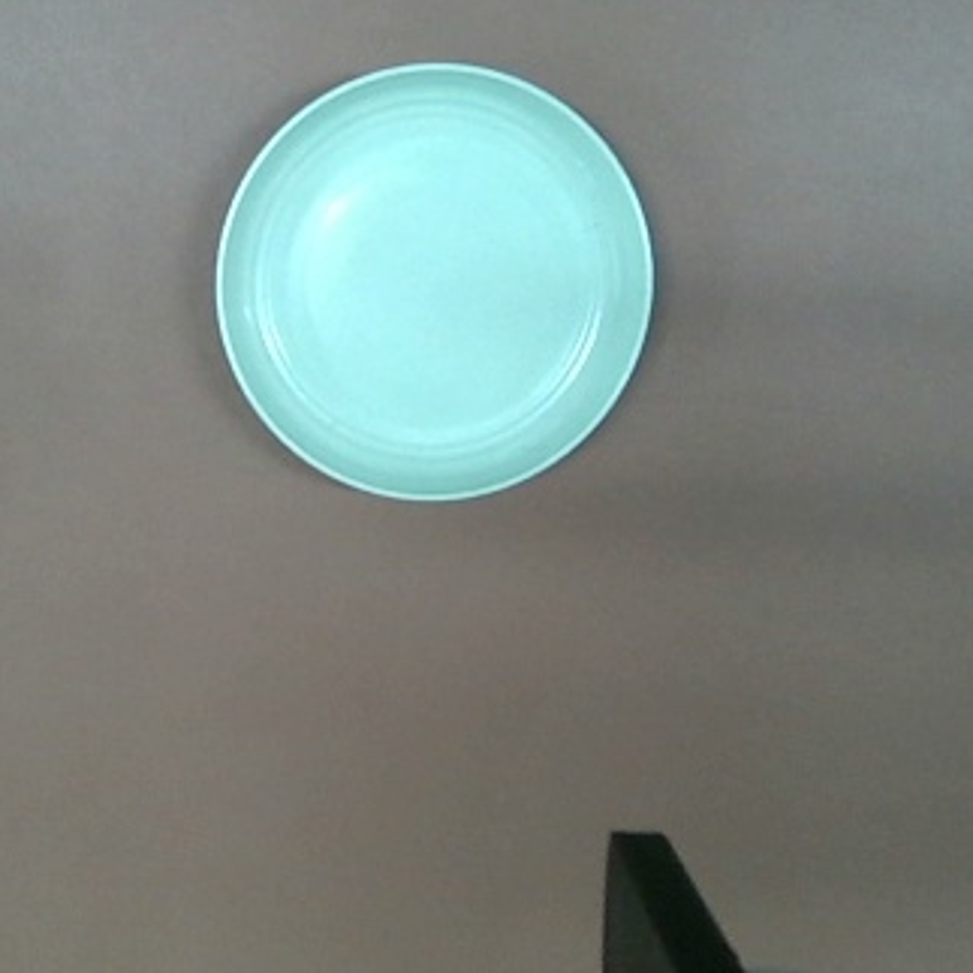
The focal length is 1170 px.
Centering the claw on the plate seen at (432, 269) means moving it 5.4 cm right and 11.5 cm up.
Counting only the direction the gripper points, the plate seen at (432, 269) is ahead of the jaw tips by 39.5 cm.
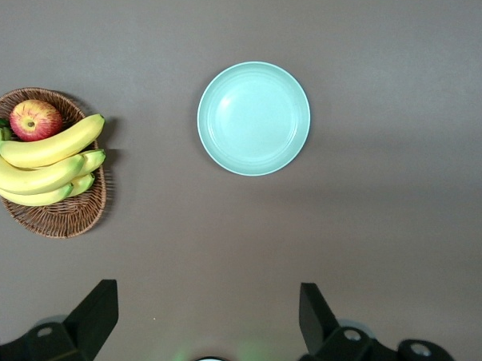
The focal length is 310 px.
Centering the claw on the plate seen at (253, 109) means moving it 5.5 cm right and 15.9 cm up.
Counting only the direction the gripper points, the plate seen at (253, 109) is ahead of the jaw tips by 40.9 cm.
